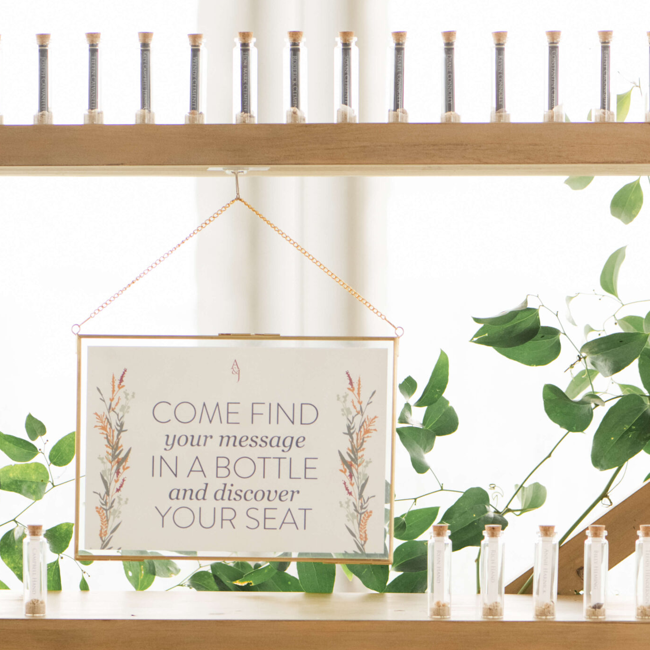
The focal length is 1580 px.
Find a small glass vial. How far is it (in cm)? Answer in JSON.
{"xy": [439, 573], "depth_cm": 116.0}
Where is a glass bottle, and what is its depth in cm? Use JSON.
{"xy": [595, 573], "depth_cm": 115.4}
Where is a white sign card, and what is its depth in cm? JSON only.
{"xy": [236, 447], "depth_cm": 117.1}
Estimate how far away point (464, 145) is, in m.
1.110
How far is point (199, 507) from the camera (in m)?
1.175
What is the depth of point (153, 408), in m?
1.173
